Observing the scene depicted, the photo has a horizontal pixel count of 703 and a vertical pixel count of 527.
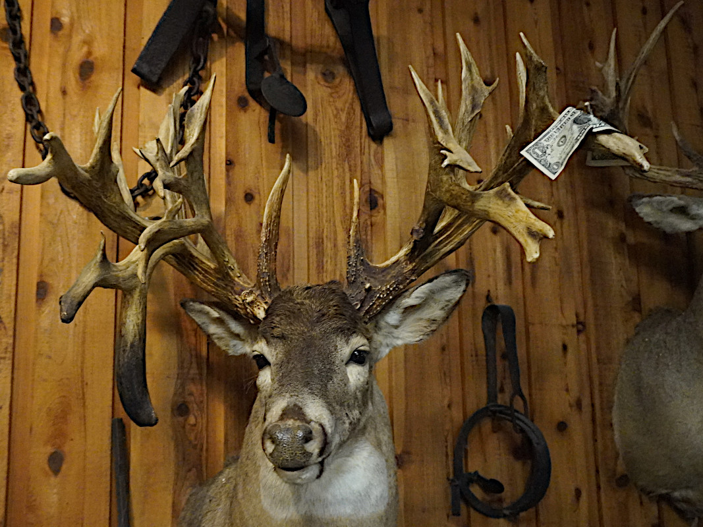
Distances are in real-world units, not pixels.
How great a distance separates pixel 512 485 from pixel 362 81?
1.70m

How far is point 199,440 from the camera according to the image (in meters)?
2.33

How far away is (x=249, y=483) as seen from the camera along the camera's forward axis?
6.22 ft

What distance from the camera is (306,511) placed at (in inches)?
70.8

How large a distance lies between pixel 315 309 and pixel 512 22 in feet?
6.37

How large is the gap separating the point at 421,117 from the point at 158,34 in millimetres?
1090

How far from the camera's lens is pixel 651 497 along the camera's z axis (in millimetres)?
2786

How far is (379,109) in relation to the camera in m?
2.73

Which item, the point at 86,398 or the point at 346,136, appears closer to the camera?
the point at 86,398

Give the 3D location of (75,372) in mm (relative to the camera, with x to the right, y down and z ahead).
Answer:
(-914, 361, 2254)

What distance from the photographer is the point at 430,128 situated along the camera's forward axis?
1939 mm

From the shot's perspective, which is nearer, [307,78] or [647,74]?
[307,78]

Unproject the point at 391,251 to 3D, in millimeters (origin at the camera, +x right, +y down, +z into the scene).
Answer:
(157, -46, 2682)

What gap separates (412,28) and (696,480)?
86.2 inches

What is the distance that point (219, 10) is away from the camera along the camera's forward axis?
8.82 ft

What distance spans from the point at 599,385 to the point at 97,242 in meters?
2.09

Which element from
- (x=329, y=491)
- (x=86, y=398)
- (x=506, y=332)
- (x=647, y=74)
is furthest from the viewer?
(x=647, y=74)

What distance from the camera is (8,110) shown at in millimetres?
2360

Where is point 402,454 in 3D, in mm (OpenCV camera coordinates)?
(189, 709, 2518)

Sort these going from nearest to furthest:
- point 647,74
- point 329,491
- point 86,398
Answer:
point 329,491 → point 86,398 → point 647,74

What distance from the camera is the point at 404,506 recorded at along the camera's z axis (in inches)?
97.3

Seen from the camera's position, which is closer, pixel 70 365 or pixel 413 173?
pixel 70 365

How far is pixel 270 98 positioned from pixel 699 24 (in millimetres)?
2378
